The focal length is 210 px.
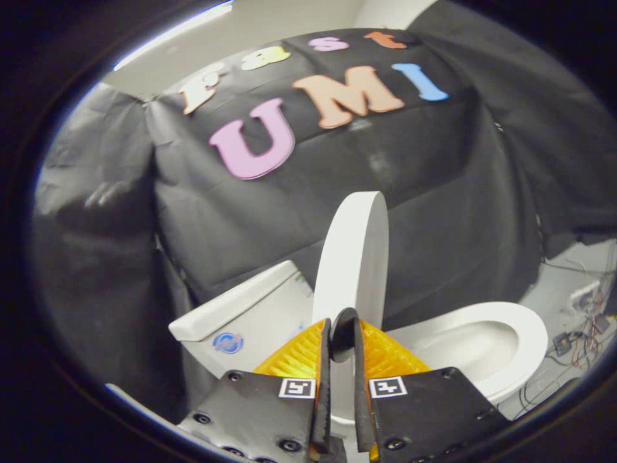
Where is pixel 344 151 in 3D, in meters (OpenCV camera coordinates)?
(0.110, -0.311, 0.656)

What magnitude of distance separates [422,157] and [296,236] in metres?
0.55

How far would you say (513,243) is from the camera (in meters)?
0.58

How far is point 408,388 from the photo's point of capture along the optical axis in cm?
5.0

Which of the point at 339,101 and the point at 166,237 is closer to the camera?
the point at 339,101

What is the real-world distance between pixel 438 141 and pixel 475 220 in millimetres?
377

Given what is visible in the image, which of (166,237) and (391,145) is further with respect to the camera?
(166,237)

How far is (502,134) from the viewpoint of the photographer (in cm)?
56.9

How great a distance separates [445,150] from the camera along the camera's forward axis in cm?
61.1

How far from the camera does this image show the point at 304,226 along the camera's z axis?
2.346 ft

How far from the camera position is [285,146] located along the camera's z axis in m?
0.68

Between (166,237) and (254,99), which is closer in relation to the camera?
(254,99)

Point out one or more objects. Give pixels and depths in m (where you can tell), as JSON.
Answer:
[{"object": "lid", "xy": [353, 258]}, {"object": "round blue sticker", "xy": [228, 342]}, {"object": "white tank", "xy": [250, 315]}, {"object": "seat", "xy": [508, 328], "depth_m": 0.228}, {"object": "pale floor", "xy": [556, 289]}, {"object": "black cloth wall", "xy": [430, 193], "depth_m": 0.641}]

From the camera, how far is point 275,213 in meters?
0.72

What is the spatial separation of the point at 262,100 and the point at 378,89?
43.9 centimetres

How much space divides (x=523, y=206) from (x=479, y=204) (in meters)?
0.31

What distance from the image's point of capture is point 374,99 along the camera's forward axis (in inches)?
23.34

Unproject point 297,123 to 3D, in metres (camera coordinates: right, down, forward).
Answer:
(-0.056, -0.433, 0.649)
